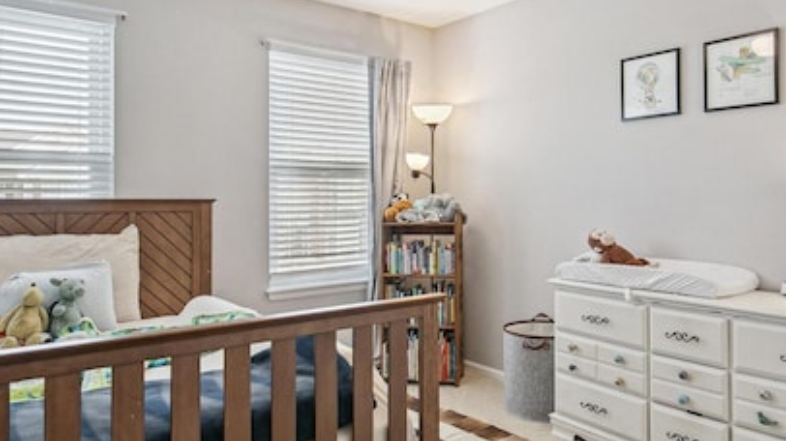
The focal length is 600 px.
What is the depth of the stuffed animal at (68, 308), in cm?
237.2
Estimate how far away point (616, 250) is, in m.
2.96
